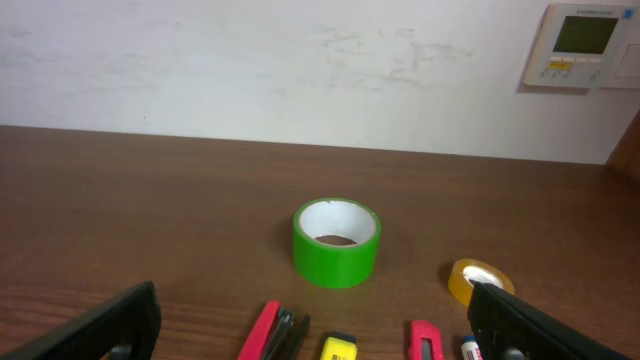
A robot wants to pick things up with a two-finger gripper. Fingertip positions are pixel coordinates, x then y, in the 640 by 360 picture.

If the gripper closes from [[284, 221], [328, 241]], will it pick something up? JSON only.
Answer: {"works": true}

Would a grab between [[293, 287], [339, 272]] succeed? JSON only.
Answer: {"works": false, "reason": "finger_hits_object"}

